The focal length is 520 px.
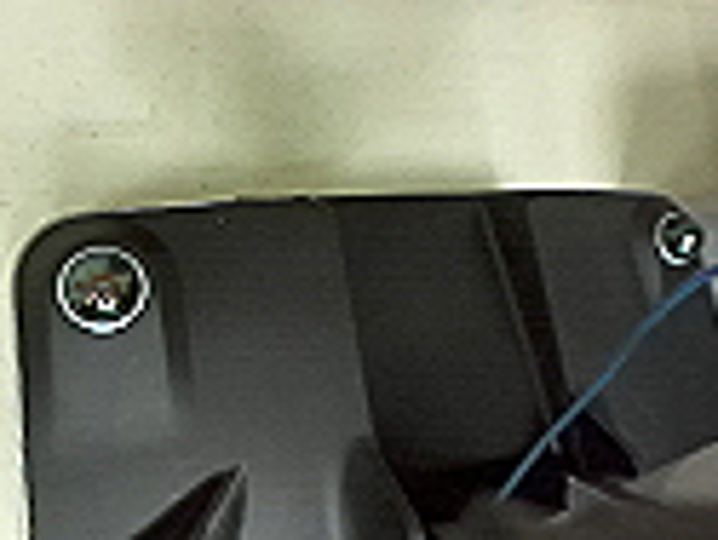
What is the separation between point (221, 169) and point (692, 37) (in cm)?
101.8

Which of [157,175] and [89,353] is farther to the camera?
[157,175]

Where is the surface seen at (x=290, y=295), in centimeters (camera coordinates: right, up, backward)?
(-5.1, -1.9, -37.8)

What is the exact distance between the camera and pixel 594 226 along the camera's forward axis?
0.519 m

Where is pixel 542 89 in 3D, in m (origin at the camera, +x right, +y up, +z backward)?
(0.312, 0.309, -0.915)

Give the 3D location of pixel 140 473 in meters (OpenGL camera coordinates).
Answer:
(-0.138, -0.129, -0.321)

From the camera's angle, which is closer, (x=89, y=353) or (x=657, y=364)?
(x=89, y=353)

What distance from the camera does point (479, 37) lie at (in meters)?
0.867

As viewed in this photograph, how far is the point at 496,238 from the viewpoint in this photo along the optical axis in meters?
0.512

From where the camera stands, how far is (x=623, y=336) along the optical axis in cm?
50.4

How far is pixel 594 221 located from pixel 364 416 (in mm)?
305

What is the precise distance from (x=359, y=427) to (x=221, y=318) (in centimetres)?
12.5

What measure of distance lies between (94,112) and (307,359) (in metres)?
0.439

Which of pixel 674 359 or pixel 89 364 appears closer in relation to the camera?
pixel 89 364

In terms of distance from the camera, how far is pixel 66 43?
1.954 ft

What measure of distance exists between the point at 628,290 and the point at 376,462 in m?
0.314

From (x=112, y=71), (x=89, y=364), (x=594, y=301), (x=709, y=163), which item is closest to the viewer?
(x=89, y=364)

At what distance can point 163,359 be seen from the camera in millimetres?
337

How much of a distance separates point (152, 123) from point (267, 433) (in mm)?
446

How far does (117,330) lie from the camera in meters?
0.327

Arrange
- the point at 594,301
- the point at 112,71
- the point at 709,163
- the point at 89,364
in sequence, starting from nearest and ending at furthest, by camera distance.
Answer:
the point at 89,364
the point at 594,301
the point at 112,71
the point at 709,163

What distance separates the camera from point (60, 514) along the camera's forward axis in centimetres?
30.1

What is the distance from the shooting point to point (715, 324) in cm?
56.1
